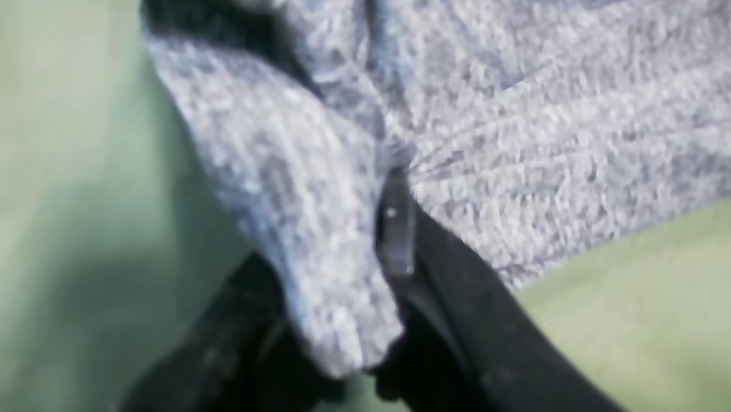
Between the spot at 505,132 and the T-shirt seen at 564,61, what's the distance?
3.0 centimeters
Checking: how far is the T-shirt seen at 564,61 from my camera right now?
15.8 centimeters
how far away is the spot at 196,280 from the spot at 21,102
7.1 centimeters
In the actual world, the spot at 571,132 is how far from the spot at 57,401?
16.3 centimeters
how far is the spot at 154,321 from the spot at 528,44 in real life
13.3 centimeters
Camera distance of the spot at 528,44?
15.8 centimeters
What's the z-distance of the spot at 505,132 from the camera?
14.9 centimeters
